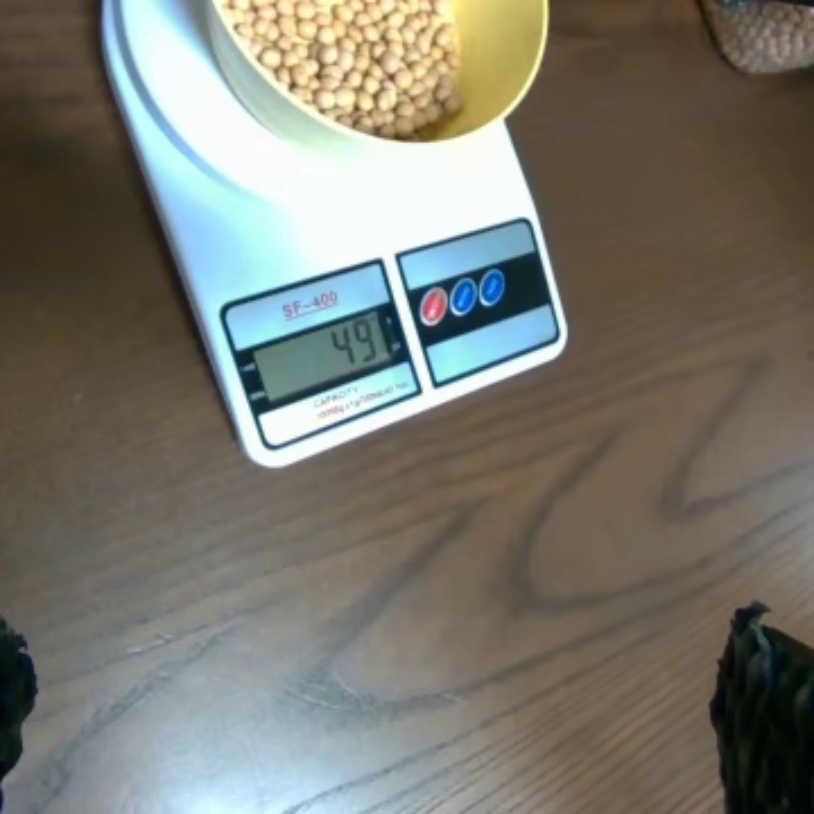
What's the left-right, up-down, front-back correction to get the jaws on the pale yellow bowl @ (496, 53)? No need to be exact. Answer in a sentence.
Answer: The fingertips will meet the pale yellow bowl after a gripper-frame move of 0.04 metres to the right, 0.07 metres up and 0.22 metres forward.
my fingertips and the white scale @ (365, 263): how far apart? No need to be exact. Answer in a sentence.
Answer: The gap from the gripper tips to the white scale is around 0.21 metres.
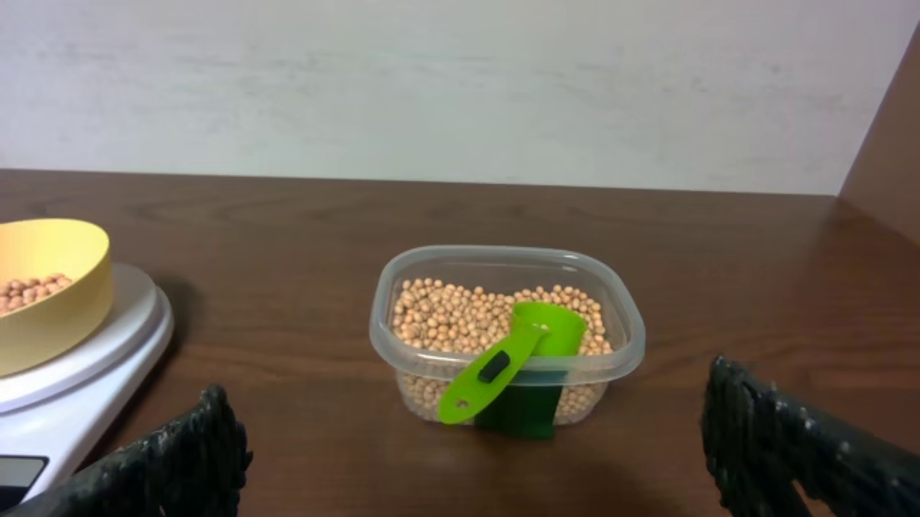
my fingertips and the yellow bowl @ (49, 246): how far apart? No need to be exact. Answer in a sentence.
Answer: The gap from the gripper tips to the yellow bowl is around 0.36 metres.
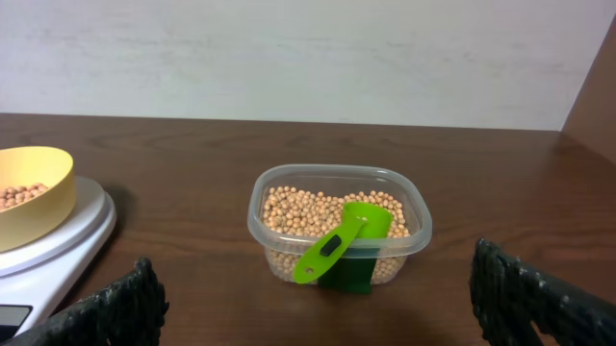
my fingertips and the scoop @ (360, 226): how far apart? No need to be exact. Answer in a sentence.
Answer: The gap from the gripper tips to the scoop @ (360, 226) is around 0.17 metres.
